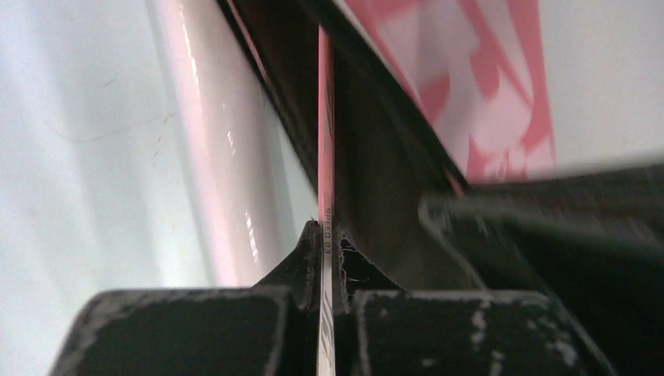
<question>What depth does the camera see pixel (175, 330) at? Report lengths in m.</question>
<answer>0.032 m.</answer>
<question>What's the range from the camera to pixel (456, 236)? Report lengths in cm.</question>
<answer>11.5 cm.</answer>
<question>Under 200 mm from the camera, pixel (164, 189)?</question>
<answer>No.</answer>
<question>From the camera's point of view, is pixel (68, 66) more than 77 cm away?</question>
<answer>No.</answer>
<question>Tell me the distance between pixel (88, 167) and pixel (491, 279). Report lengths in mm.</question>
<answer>390 mm.</answer>
